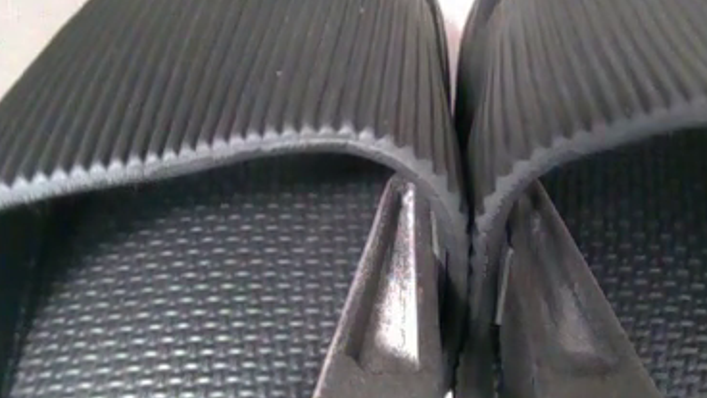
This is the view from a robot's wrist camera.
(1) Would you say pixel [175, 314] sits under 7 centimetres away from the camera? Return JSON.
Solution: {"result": false}
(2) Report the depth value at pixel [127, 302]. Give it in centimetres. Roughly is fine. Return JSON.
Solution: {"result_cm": 13}
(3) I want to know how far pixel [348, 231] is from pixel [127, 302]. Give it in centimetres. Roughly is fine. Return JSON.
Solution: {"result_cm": 5}
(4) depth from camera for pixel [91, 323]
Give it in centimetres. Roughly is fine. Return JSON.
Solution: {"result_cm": 13}
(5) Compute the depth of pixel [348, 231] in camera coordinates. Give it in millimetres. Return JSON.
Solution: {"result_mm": 127}
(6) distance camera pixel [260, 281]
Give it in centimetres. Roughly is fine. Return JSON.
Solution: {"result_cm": 13}
